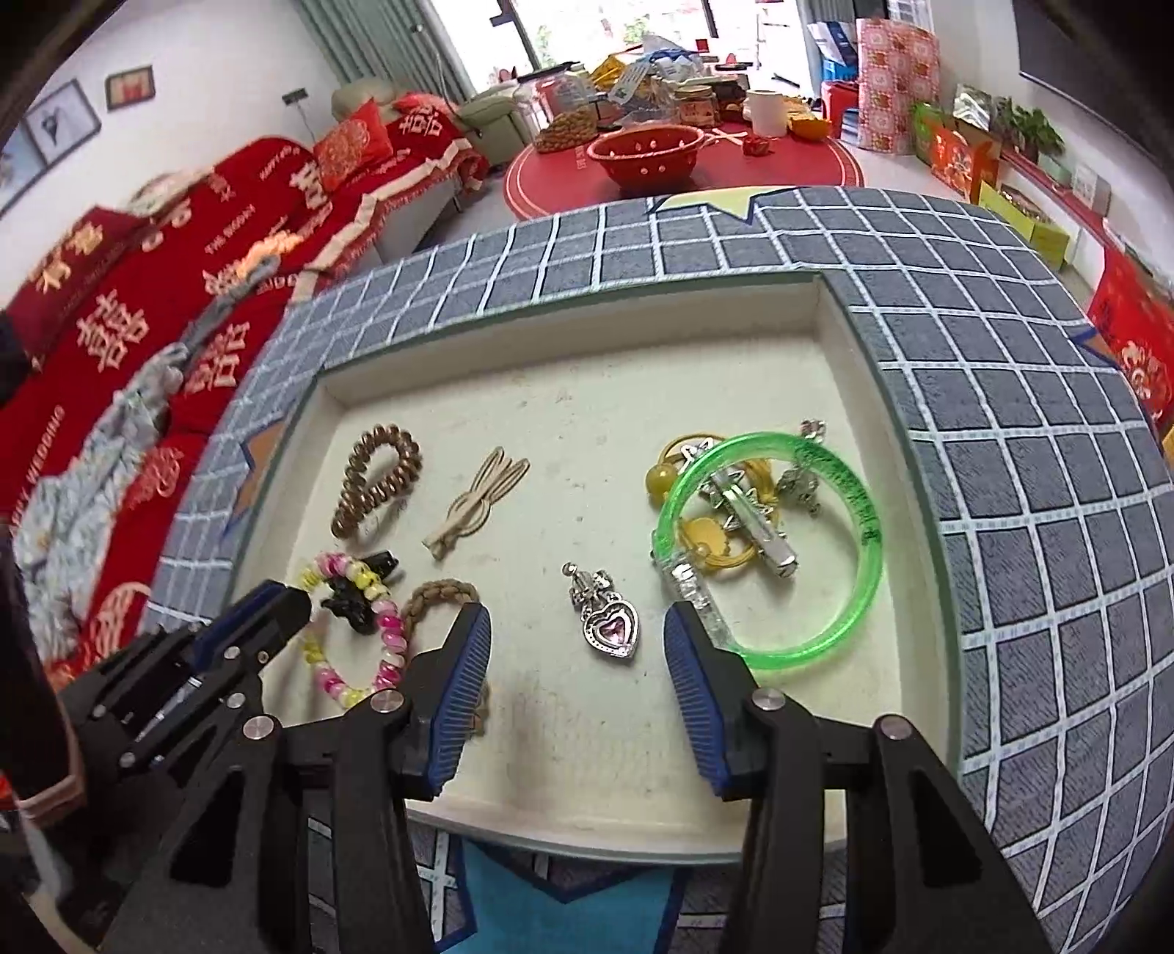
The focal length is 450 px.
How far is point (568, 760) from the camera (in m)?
0.130
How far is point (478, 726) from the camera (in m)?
0.144
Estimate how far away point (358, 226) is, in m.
1.073
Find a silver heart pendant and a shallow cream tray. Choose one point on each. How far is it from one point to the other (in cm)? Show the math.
Silver heart pendant: pixel (609, 627), depth ≈ 14.5 cm
Shallow cream tray: pixel (580, 763), depth ≈ 12.9 cm
Difference across the image ≈ 4.4 cm
Depth difference = 14.5 - 12.9 = 1.6 cm
Straight-line distance = √(difference across the image² + depth difference²) = √(4.4² + 1.6²) = 4.7 cm
